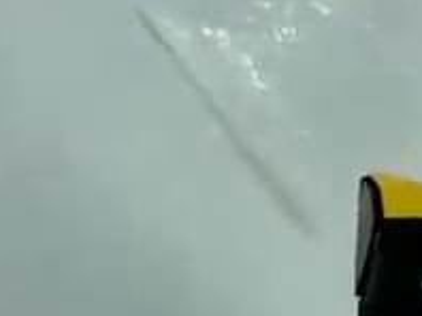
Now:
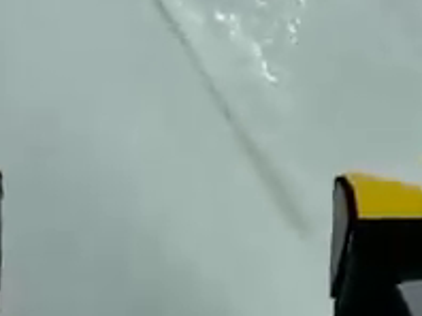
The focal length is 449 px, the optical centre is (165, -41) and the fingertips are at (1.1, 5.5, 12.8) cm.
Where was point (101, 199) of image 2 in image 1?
[100, 213]
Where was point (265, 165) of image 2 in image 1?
[263, 169]
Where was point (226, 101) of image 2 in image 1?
[220, 111]
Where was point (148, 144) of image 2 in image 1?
[146, 157]
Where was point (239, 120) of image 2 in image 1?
[234, 128]
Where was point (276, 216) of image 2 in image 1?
[277, 217]
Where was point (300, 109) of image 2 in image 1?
[293, 112]
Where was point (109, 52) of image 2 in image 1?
[103, 74]
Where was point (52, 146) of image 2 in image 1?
[49, 166]
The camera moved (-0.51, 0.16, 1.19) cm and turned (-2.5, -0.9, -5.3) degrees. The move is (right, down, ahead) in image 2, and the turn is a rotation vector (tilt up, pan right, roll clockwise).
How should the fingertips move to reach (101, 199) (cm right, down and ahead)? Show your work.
Same point in image 1: (100, 213)
Lens distortion: too large to triangulate
Depth by eye ≈ 16.7 cm
Right of the camera ≈ -2.7 cm
Down from the camera ≈ 10.0 cm
Offset = (right, down, depth) - fingertips = (-2.7, 10.0, 16.7) - (1.1, 5.5, 12.8) = (-3.8, 4.5, 3.9) cm
Would the fingertips close on that exact spot? no
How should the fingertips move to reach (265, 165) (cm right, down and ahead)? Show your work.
Same point in image 1: (263, 169)
Lens distortion: too large to triangulate
Depth by eye ≈ 19.0 cm
Right of the camera ≈ 4.6 cm
Down from the camera ≈ 9.6 cm
Offset = (right, down, depth) - fingertips = (4.6, 9.6, 19.0) - (1.1, 5.5, 12.8) = (3.5, 4.1, 6.2) cm
Would the fingertips close on that exact spot? no
